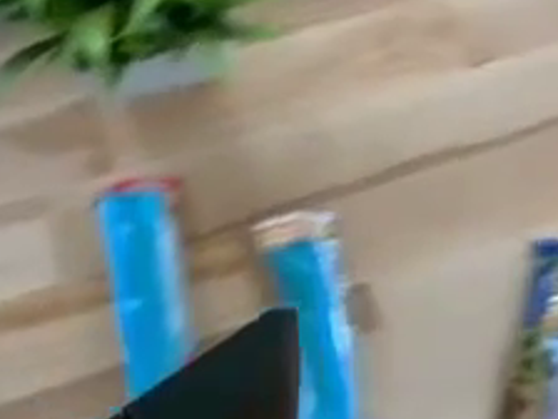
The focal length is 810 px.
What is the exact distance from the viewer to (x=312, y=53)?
0.40 m

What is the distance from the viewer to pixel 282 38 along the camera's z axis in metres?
0.41

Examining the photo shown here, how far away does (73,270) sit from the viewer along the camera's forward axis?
38.7cm

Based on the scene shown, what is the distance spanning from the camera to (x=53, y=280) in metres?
0.39

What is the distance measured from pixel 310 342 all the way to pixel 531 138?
5.99 inches

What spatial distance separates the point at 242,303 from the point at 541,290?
14.0 cm

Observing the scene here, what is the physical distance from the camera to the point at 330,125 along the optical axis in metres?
0.40

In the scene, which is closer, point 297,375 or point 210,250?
point 297,375

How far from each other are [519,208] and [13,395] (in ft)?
0.82

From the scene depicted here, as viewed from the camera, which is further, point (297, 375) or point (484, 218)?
point (484, 218)

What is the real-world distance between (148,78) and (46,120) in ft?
0.17

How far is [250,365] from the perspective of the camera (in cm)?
8.9

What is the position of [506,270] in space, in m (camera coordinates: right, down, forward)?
(0.111, 0.030, 0.383)

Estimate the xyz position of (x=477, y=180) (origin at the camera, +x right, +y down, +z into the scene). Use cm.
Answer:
(9.9, -1.4, 39.2)

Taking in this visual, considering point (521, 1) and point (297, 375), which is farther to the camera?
point (521, 1)

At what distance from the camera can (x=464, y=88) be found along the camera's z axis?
0.40 meters

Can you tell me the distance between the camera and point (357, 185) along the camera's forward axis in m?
0.39

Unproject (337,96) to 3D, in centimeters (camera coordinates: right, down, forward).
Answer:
(3.0, -5.6, 40.0)

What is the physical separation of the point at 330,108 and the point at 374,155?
3.2 centimetres

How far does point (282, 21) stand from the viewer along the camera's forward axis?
0.41 meters

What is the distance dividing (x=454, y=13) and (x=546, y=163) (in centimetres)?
9.0
